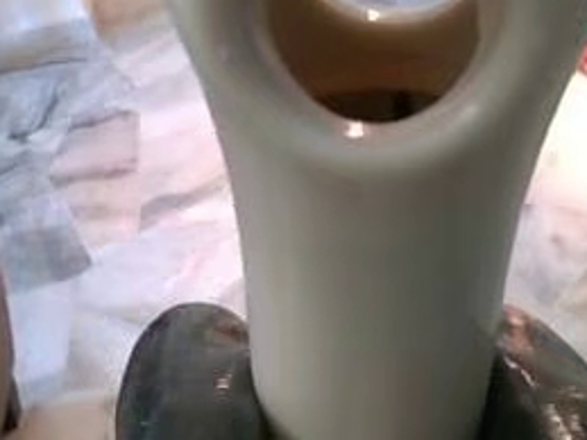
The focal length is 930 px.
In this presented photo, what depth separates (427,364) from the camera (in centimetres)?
6.9

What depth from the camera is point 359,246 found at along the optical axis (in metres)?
0.07

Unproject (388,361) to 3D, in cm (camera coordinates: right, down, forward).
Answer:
(0.7, 1.1, 6.9)

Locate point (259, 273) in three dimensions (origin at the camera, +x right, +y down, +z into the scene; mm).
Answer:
(-3, 4, 76)

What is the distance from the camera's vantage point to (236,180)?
7.4cm

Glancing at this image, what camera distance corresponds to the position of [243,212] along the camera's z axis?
2.94 inches

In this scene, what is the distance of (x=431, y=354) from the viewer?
0.07m

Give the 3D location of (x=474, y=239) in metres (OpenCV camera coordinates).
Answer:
(0.013, 0.002, 0.070)

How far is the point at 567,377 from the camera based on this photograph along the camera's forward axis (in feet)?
0.28

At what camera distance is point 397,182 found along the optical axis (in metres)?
0.06

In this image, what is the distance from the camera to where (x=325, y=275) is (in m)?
0.07

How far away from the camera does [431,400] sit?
0.07 m
